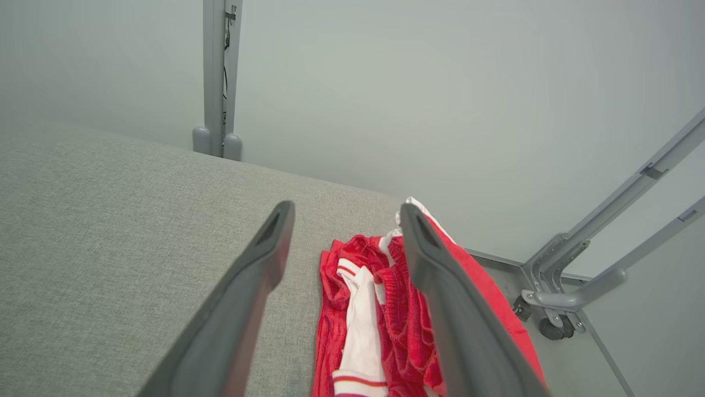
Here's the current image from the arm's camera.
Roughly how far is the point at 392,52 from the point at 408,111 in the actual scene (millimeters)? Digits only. 124
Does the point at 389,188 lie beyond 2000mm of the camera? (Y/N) N
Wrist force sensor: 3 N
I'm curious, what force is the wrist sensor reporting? 3 N
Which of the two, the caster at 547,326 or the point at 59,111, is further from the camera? caster at 547,326
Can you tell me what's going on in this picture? Two dark gripper fingers reach toward a bundle of red and white fabric on a grey surface, with pale panels and metal posts behind.
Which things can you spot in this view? Gripper fingers, red and white fabric, a grey surface, pale panels, metal posts and casters.
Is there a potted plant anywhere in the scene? No, there is no potted plant in view.
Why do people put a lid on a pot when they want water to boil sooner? The lid traps heat and steam, so the water warms up faster.
